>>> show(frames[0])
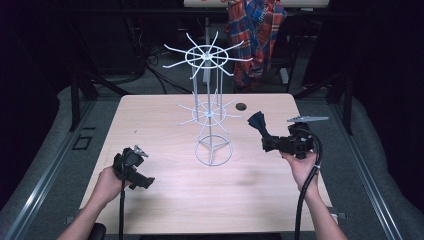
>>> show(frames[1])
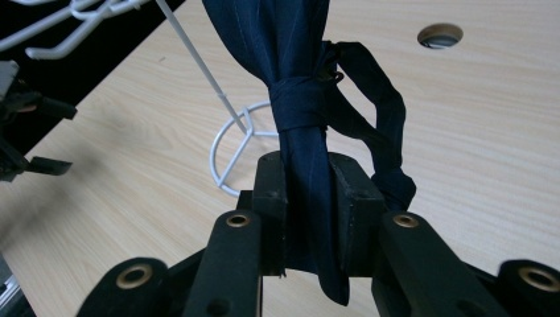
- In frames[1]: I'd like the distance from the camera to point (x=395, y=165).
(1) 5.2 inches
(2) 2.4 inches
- 1
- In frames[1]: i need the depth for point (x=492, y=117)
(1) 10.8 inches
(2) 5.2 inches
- 1
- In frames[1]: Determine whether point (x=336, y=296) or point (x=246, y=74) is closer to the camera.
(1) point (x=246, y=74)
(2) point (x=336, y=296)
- 2
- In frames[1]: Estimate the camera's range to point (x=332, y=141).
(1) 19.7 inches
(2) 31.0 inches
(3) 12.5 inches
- 3
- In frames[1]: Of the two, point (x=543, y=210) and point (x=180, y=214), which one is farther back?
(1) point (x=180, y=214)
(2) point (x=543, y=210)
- 1
